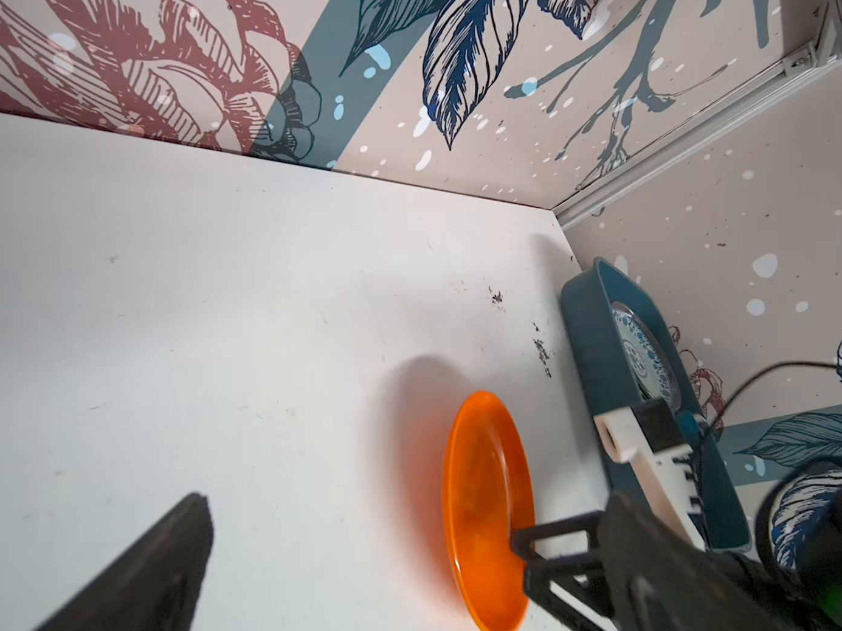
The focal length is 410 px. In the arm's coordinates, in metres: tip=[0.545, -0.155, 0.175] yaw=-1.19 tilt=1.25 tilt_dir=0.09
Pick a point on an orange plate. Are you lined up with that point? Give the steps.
Orange plate: at (486, 468)
Where the gripper would land if lowered straight down: (177, 573)
Gap right in the image ≈ 0.216 m
Gap up in the image ≈ 0.076 m
Image right, in the arm's axes = (cos(yaw), sin(yaw)) = (cos(-1.19), sin(-1.19)) = (0.372, -0.928)
Image up, in the arm's axes = (-sin(yaw), cos(yaw)) = (0.928, 0.372)
Move = gap right × image right + gap up × image up = 0.216 × (0.372, -0.928) + 0.076 × (0.928, 0.372) = (0.151, -0.172) m
New position = tip + move = (0.545, -0.155) + (0.151, -0.172) = (0.696, -0.327) m
Length of the move = √(0.151² + (-0.172)²) = 0.229 m
Lined up (within 0.02 m)? 0.229 ≥ 0.02, so no
